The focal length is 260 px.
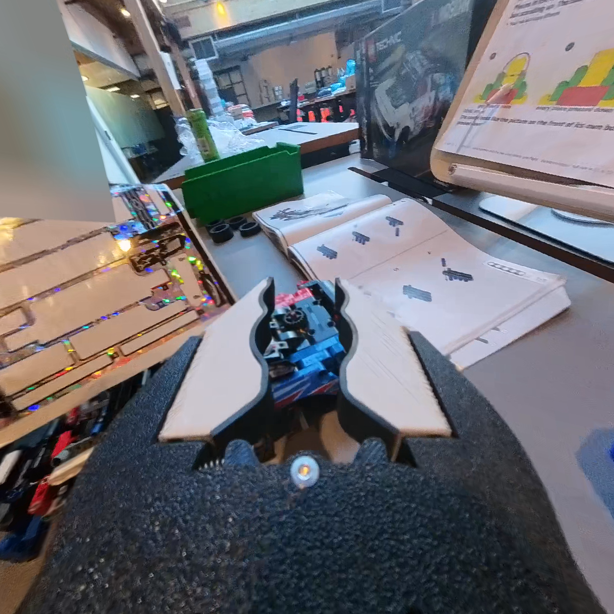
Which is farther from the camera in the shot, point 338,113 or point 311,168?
point 338,113

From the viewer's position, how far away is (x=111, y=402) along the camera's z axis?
0.187 metres

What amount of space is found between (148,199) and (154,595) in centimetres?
20.9

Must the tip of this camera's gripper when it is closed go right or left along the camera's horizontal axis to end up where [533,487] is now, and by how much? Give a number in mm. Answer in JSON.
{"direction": "right", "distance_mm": 47}

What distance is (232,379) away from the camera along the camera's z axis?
7.6 centimetres

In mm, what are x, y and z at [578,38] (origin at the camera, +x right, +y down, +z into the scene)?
(253, -250, 240)

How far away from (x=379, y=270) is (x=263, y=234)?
281 millimetres

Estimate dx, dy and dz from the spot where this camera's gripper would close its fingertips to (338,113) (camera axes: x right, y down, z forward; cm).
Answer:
(50.9, -307.9, 396.8)

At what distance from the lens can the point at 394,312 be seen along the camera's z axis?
0.264m

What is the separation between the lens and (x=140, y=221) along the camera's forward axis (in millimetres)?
174

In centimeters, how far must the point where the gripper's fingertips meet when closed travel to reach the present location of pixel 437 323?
15.5

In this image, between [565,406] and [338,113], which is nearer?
[565,406]

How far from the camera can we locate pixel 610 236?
0.279m

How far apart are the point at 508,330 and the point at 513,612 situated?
23.2cm

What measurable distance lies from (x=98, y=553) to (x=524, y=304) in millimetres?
305

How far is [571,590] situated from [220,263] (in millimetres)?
464

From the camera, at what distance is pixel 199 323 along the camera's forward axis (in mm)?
174

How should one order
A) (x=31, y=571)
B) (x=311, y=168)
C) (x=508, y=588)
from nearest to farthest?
(x=508, y=588) → (x=31, y=571) → (x=311, y=168)

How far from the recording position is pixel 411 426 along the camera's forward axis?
6.4 centimetres

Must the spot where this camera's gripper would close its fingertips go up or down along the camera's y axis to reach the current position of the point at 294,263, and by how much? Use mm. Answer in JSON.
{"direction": "up", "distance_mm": 53}

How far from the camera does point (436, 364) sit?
0.270 ft

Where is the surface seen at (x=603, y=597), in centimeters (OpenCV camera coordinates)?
(12.6, 12.3, 11.0)

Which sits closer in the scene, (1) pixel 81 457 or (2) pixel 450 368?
(2) pixel 450 368

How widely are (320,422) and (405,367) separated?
13.4cm

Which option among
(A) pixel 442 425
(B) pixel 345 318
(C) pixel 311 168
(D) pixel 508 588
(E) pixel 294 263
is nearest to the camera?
(D) pixel 508 588

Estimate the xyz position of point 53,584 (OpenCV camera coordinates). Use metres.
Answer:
(-0.040, 0.044, 0.041)

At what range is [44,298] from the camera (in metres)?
0.143
